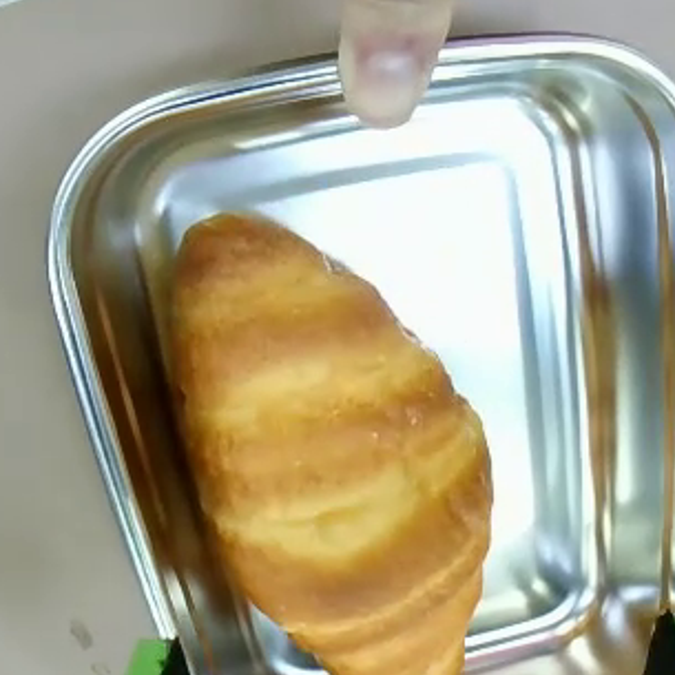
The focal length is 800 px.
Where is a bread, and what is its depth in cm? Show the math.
Location: (326, 457)
Edges: (197, 499), (483, 429)
Size in pixels = √((483 − 197)² + (499 − 429)²) = 294 px
Actual size ≈ 6.7 cm
Distance = focal length × actual size ÷ size in pixels = 800 × 6.7 ÷ 294 = 18.2 cm
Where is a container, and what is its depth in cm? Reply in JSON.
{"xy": [658, 291], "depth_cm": 16.7}
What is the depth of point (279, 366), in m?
0.16
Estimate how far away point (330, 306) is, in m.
0.17
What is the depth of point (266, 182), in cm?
18.3
